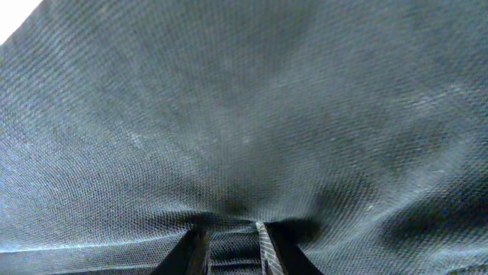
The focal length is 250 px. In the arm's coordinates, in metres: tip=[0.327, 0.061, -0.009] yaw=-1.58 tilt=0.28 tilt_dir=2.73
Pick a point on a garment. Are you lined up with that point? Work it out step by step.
Garment: at (206, 145)
Where the gripper would land: (241, 227)
Gap right in the picture ≈ -0.009 m
Gap up in the picture ≈ 0.042 m
Picture right, in the arm's axes = (cos(yaw), sin(yaw)) = (cos(-1.58), sin(-1.58)) = (-0.009, -1.000)
Picture up, in the arm's axes = (-sin(yaw), cos(yaw)) = (1.000, -0.009)
Move = gap right × picture right + gap up × picture up = -0.009 × (-0.009, -1.000) + 0.042 × (1.000, -0.009) = (0.042, 0.009) m
New position = tip + move = (0.327, 0.061) + (0.042, 0.009) = (0.369, 0.070) m
Distance to move = √(0.042² + 0.009²) = 0.043 m
Lined up (within 0.02 m)? 0.043 ≥ 0.02, so no
